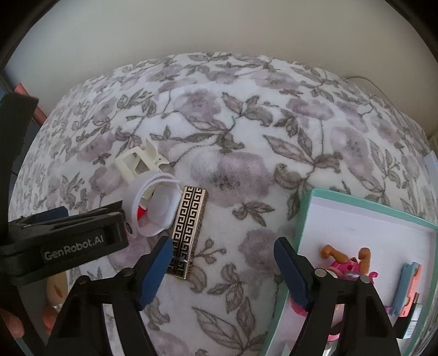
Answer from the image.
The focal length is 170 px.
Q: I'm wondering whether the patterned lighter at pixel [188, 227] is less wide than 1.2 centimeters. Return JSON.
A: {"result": false}
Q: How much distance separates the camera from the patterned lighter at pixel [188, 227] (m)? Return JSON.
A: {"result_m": 0.137}
